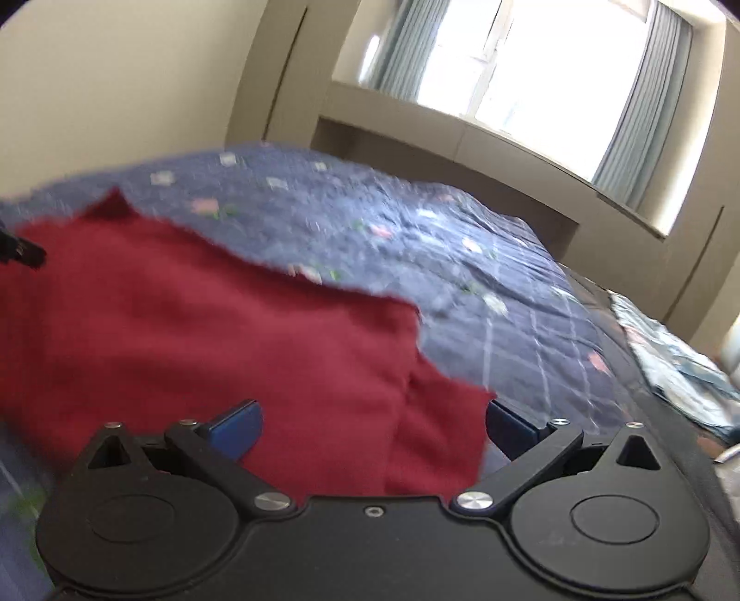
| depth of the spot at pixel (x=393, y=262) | 0.469 m |
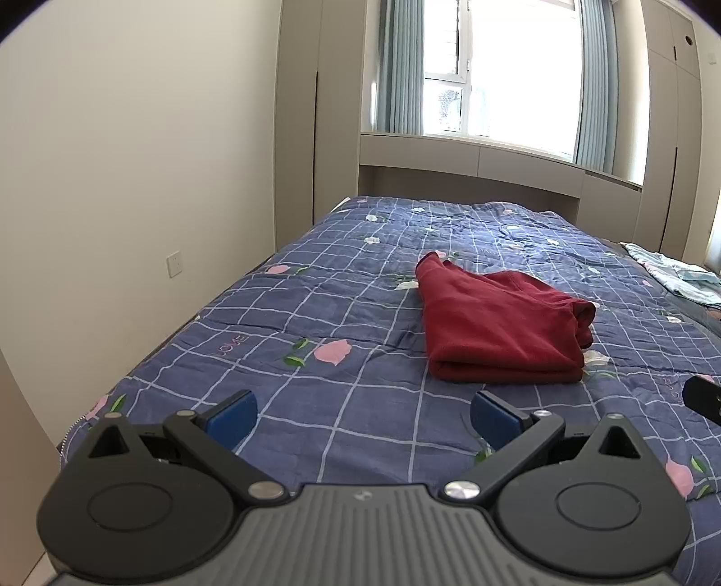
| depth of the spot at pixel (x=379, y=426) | 0.280 m |
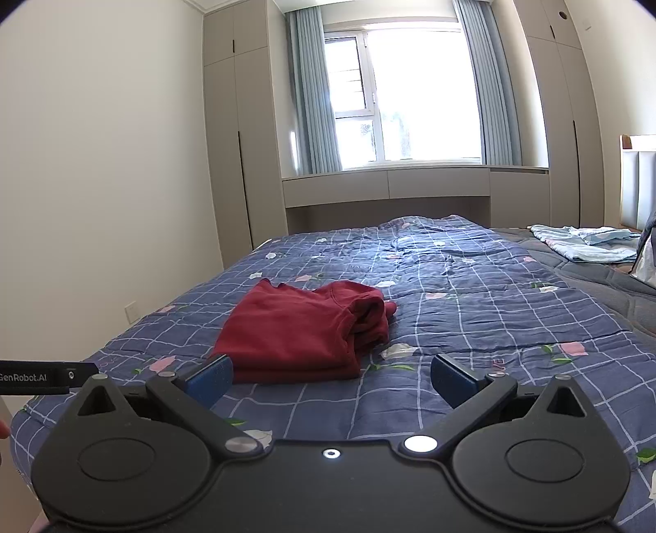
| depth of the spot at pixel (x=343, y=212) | 2.182 m |
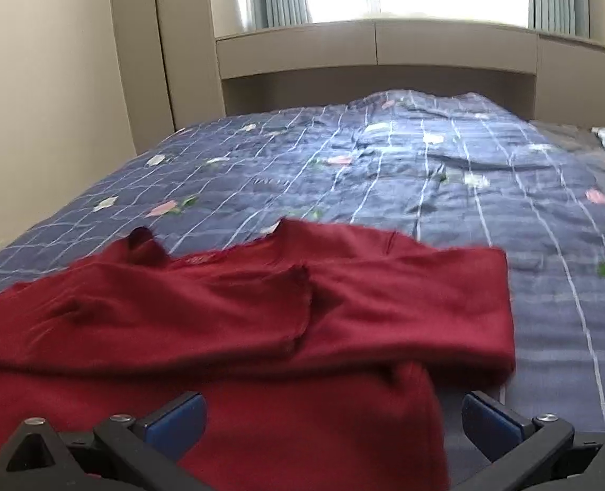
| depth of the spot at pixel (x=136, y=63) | 1.713 m |
